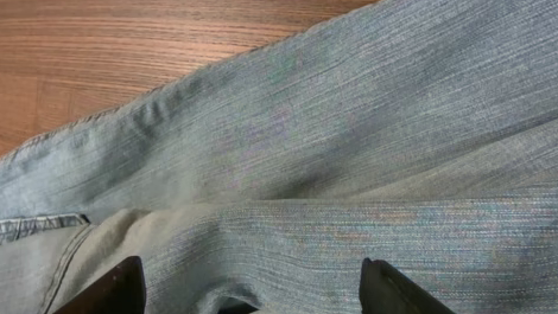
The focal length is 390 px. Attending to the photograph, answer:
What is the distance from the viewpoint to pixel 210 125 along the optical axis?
0.209 meters

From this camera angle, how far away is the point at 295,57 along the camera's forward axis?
7.34 inches

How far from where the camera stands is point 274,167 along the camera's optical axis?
0.197 meters

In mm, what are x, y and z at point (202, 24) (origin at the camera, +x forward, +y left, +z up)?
(211, 43, 75)

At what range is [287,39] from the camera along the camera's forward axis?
18.8 cm

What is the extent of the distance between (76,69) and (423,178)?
0.227 m

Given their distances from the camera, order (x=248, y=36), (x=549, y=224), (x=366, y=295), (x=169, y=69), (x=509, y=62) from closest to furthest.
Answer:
(x=366, y=295), (x=549, y=224), (x=509, y=62), (x=248, y=36), (x=169, y=69)

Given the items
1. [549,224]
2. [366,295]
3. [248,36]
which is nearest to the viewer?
[366,295]

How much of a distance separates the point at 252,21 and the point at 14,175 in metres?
0.194

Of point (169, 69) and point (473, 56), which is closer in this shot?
point (473, 56)

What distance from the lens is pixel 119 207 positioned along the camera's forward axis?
0.239 meters

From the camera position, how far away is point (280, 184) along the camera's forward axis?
7.70 inches

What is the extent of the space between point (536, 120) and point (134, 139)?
197mm

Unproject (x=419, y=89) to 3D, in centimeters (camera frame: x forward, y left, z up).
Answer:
(16.6, -6.0, 2.9)

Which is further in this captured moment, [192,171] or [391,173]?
[192,171]

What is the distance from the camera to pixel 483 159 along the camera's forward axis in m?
0.156

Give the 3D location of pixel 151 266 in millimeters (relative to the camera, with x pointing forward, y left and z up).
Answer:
(178, 59, -50)

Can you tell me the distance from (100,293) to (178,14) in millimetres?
183

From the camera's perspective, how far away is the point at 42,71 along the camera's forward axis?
26.6 cm

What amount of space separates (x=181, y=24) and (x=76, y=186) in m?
0.123

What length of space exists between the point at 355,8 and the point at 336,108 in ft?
0.155

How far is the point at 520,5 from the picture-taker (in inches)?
5.86

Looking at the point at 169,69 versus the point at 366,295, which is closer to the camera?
the point at 366,295
